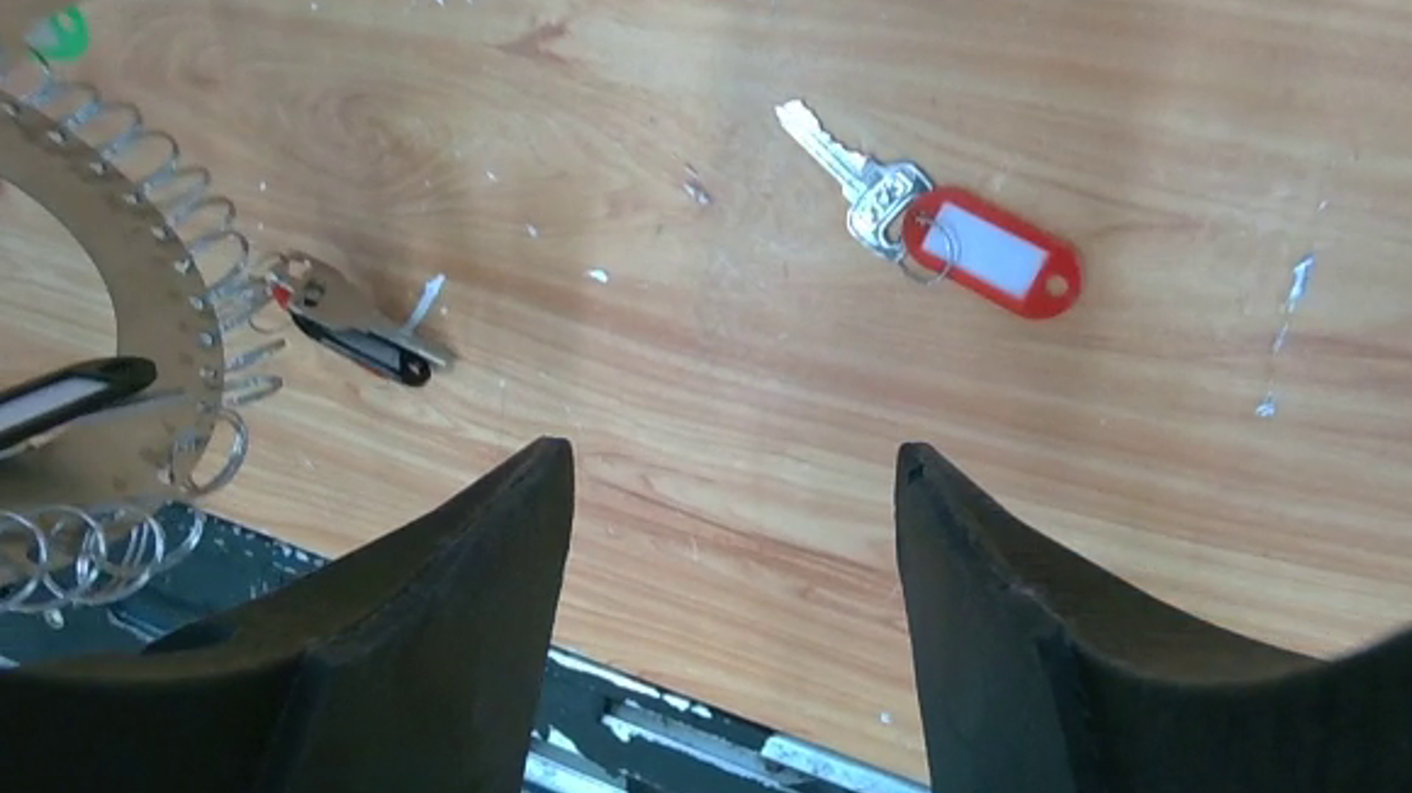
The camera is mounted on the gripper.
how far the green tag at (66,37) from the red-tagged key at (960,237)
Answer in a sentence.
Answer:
From the green tag at (66,37) to the red-tagged key at (960,237) it is 32.6 cm.
